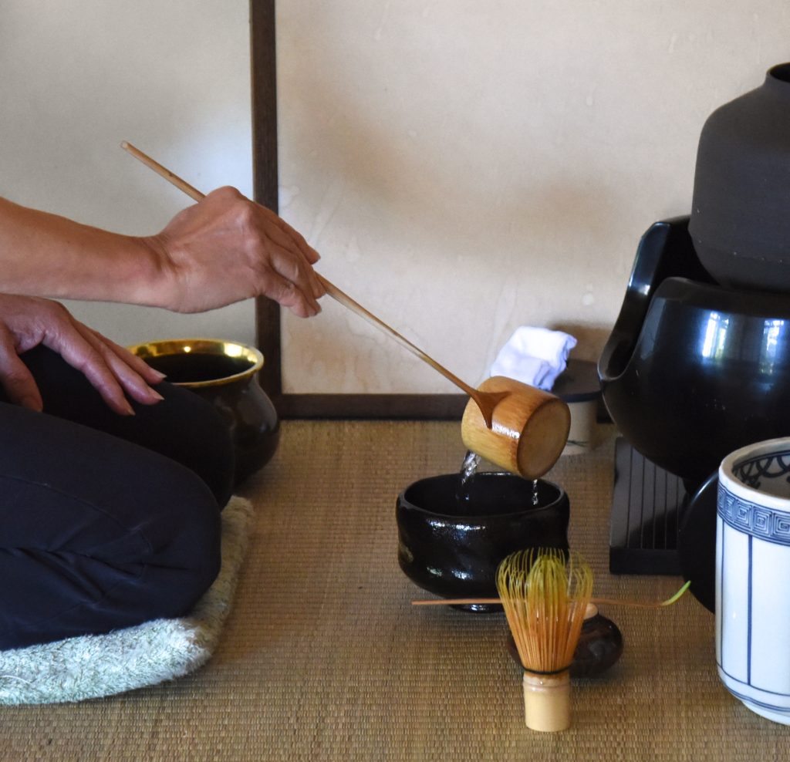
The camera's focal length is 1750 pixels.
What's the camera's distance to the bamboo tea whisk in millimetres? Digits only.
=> 1081
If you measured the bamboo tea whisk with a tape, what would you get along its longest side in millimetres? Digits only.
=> 113
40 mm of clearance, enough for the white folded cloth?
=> no
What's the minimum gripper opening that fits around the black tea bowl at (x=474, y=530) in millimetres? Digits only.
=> 120
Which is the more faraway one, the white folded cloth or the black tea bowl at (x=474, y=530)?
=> white folded cloth
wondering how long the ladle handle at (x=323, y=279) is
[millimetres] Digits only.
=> 299
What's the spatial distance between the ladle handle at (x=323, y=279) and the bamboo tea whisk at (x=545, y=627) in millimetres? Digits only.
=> 283
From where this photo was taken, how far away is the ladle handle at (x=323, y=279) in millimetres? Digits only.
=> 1188
